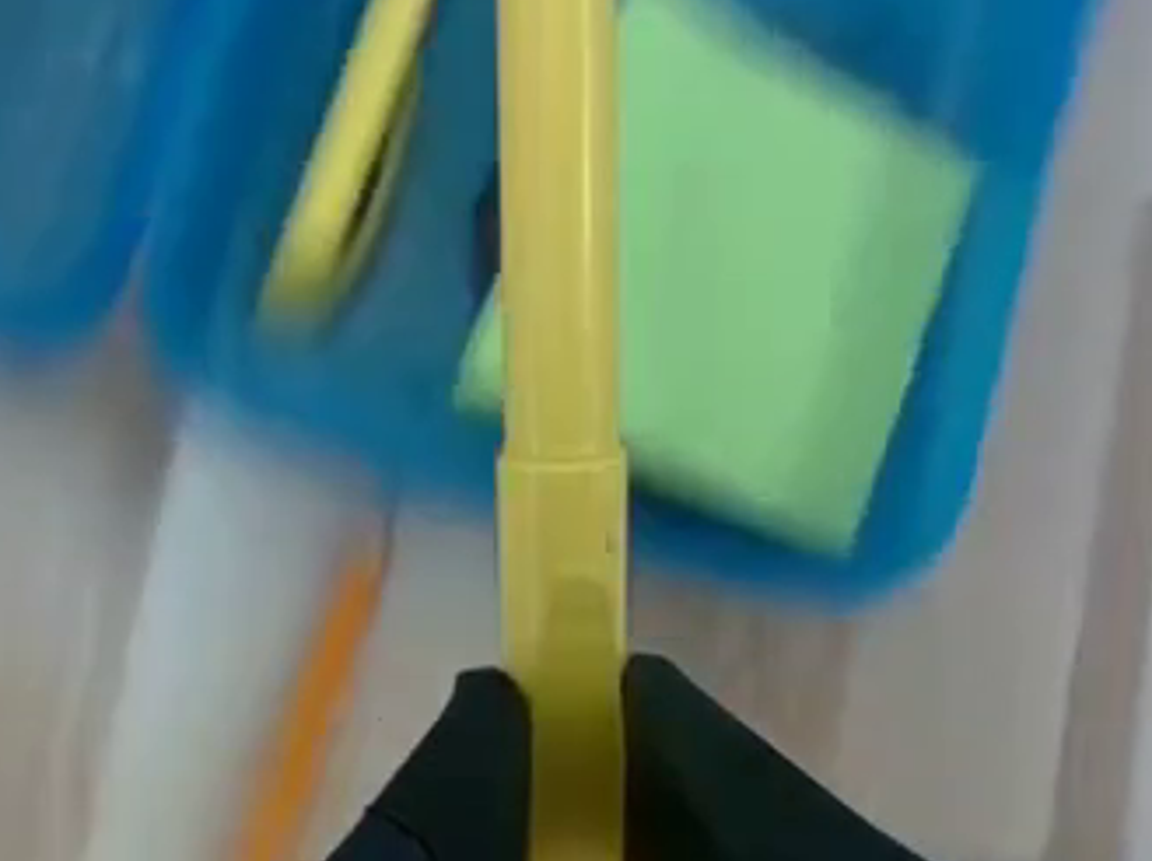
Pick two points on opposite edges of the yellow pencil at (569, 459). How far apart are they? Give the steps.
True size ≈ 1.1 cm
Endpoints: (497, 460), (623, 459)
Size in pixels = √((623 - 497)² + (460 - 459)²) = 126 px
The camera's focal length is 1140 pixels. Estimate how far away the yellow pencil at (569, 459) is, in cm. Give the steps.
Depth = focal length · true size / size in pixels = 1140 · 1.1 / 126 = 10.0 cm
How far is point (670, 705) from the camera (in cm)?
9.4
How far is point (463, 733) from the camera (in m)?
0.089
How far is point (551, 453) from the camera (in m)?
0.096
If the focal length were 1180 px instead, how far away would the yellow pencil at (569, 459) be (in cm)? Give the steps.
Depth = focal length · true size / size in pixels = 1180 · 1.1 / 126 = 10.3 cm
